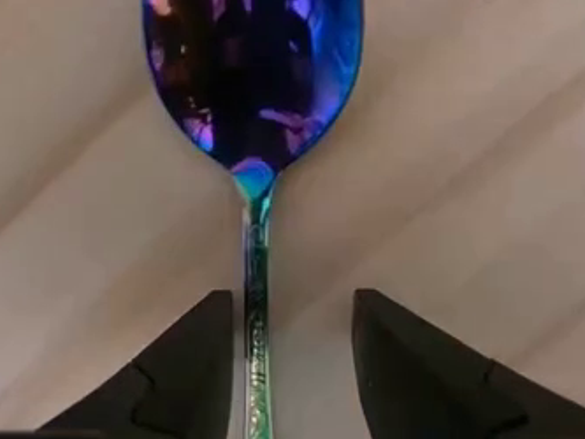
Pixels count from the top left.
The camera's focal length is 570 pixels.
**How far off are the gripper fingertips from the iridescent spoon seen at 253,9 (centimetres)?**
About 5.5 cm.

